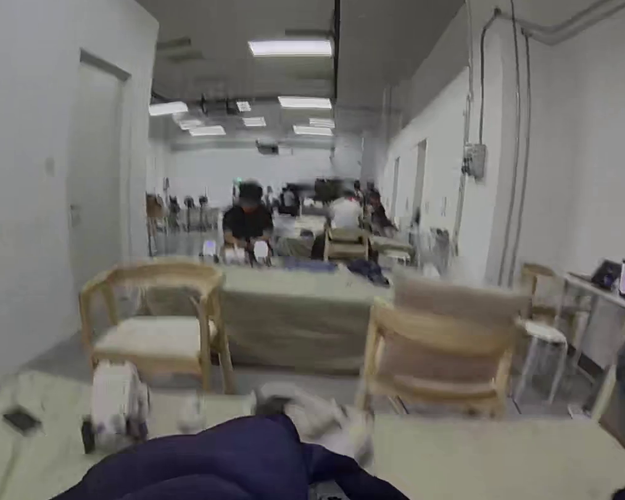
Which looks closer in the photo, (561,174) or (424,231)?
(561,174)

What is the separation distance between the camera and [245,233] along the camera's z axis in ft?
10.546

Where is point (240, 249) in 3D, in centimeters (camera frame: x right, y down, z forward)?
(-58.1, -1.8, 285.1)

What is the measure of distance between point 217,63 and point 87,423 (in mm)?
8742

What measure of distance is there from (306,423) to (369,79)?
315.11 inches

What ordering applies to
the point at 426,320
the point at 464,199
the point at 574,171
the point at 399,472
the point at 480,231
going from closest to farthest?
the point at 399,472 → the point at 426,320 → the point at 574,171 → the point at 480,231 → the point at 464,199

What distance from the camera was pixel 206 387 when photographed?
120.7 centimetres

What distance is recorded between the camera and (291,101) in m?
7.163

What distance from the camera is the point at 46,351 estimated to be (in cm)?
194.0

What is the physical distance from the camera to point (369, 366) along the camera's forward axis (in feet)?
3.934

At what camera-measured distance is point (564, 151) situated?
297.7 cm

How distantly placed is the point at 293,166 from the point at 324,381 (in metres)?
5.987

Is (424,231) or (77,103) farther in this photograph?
(424,231)

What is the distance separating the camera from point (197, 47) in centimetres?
756.5

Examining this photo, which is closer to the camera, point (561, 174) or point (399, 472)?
point (399, 472)

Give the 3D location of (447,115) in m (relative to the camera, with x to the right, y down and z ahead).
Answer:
(1.996, -2.107, 4.915)

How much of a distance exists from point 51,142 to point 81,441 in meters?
2.268

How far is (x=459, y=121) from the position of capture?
444.2 cm

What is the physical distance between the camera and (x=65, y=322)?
218.6 centimetres

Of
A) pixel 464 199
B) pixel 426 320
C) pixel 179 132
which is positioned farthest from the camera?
pixel 179 132

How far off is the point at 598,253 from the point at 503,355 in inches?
90.46

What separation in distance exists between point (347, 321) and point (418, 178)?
16.586 feet

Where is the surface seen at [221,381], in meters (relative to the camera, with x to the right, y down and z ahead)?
(-0.451, 0.640, 1.606)
